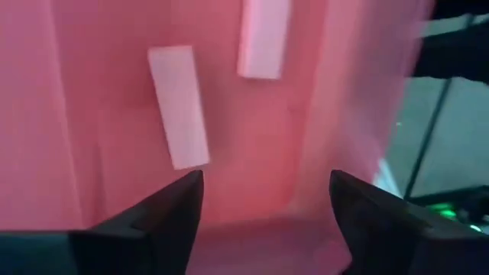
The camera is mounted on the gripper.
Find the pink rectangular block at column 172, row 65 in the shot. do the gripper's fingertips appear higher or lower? In the shot, the gripper's fingertips appear lower than the pink rectangular block at column 172, row 65.
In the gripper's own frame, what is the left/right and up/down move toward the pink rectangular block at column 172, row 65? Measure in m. Move the gripper 0.053 metres to the left and 0.047 metres up.
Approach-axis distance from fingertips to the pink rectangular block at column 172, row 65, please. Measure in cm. About 5.3 centimetres.
